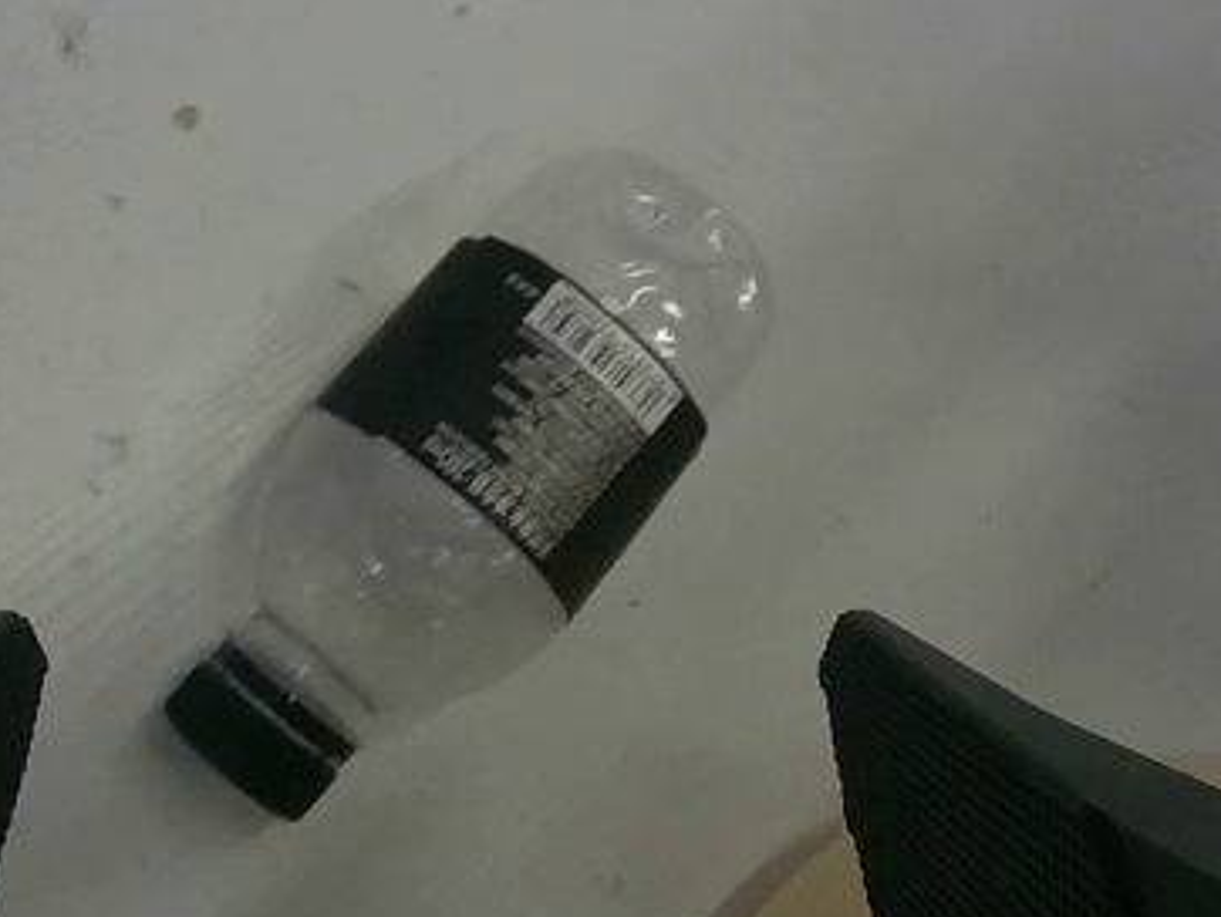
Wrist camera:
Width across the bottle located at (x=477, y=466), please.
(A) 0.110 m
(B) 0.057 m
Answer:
B
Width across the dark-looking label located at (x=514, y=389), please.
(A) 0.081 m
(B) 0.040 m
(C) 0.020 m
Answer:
B
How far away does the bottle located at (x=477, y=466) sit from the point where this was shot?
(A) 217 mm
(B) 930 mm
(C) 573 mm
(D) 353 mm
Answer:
A
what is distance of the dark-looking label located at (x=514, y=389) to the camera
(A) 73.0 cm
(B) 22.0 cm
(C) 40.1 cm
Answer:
B
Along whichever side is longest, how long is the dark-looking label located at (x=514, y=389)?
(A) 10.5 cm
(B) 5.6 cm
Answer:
B
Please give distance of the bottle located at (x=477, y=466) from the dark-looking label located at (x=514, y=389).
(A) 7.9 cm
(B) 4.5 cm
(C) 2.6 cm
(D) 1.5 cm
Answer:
D
